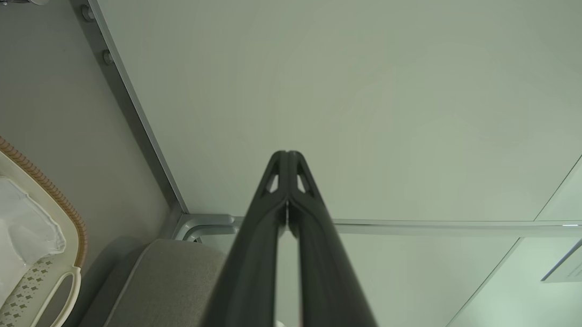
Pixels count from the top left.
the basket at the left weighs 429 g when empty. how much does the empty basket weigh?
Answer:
the empty basket weighs 429 g.
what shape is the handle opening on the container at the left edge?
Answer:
a rounded oval
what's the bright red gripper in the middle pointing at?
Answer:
the gripper is black, not red
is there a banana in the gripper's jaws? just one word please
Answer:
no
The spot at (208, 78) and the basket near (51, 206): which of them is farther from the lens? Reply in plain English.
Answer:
Looks like the spot at (208, 78).
